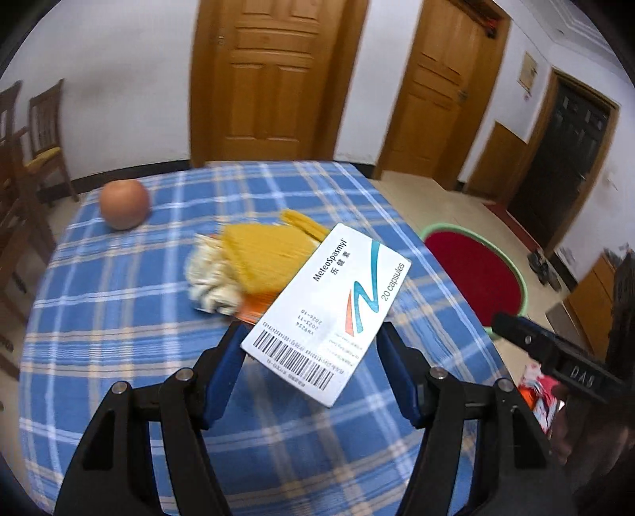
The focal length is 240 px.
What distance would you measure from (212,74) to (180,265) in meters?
1.597

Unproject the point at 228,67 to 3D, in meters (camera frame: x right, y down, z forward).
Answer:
(-0.557, -1.261, 1.130)

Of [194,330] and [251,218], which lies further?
[251,218]

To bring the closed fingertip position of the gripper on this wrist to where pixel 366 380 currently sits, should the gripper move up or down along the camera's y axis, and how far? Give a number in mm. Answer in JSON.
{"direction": "down", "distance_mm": 64}

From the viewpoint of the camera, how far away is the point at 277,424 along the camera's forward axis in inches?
5.84

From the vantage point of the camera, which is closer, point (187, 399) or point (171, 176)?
point (187, 399)

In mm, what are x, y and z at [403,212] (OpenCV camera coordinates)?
(597, -340, 1544)

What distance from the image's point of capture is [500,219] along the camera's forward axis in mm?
1971

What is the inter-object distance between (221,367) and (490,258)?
0.524 meters

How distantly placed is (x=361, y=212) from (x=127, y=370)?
35.2 centimetres

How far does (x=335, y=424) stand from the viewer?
155 millimetres

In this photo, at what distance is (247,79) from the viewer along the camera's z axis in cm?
123.4

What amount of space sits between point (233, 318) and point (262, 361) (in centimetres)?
12.5

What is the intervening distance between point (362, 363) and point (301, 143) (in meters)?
1.773

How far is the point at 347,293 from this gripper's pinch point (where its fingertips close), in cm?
3.2

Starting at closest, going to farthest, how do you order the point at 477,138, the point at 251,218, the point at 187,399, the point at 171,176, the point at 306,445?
the point at 187,399 < the point at 306,445 < the point at 251,218 < the point at 171,176 < the point at 477,138

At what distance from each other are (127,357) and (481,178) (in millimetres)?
2868

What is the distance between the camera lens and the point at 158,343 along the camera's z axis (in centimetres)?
17.1

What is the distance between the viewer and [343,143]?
60.70 inches

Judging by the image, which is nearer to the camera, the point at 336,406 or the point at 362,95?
the point at 336,406

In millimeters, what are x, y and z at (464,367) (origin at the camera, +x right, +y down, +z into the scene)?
(156, 108, 201)

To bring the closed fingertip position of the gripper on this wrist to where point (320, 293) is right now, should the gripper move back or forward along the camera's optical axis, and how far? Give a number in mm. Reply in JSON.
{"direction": "back", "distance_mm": 20}

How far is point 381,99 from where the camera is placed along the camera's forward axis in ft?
4.366

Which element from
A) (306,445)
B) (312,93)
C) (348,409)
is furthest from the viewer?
(312,93)

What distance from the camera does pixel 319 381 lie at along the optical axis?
8.9cm

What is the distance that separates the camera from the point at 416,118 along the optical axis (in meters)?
1.679

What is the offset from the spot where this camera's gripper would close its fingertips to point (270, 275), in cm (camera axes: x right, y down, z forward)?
(-2.8, -2.7, 2.3)
